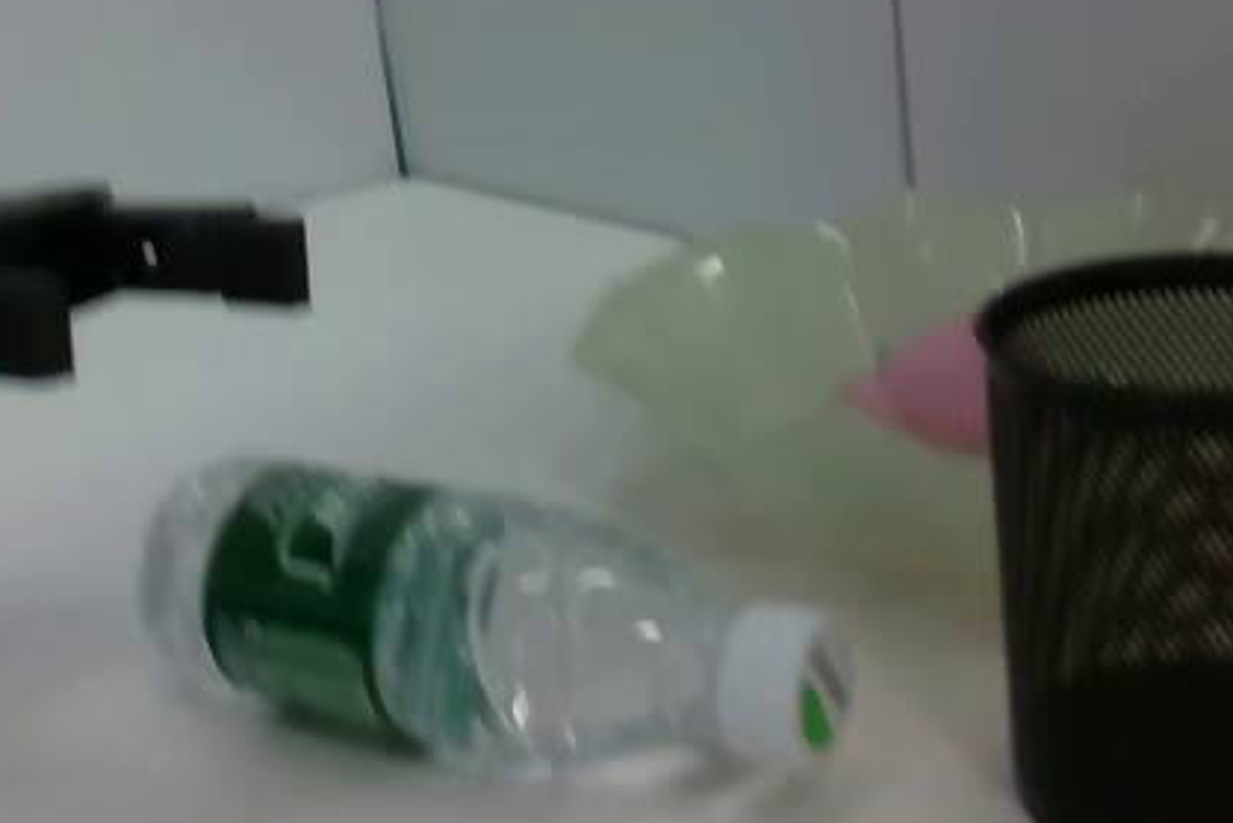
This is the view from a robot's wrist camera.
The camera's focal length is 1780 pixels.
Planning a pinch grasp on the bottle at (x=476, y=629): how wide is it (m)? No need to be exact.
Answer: 0.06
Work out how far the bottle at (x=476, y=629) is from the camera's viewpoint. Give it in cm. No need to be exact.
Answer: 39
